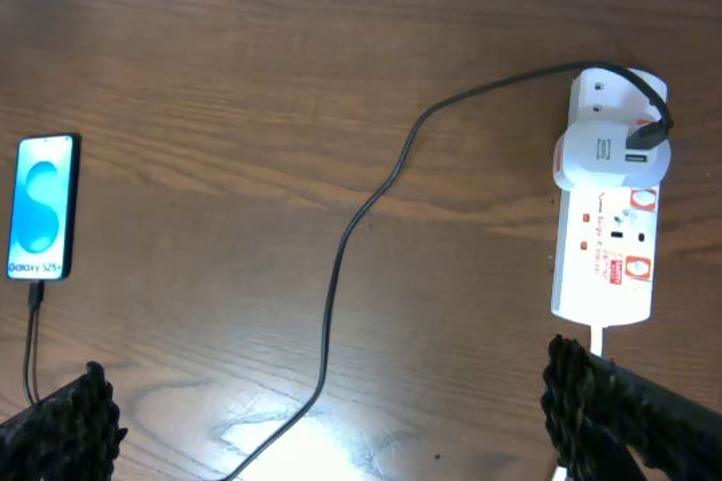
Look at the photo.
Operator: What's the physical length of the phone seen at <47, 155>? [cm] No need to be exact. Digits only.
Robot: 16
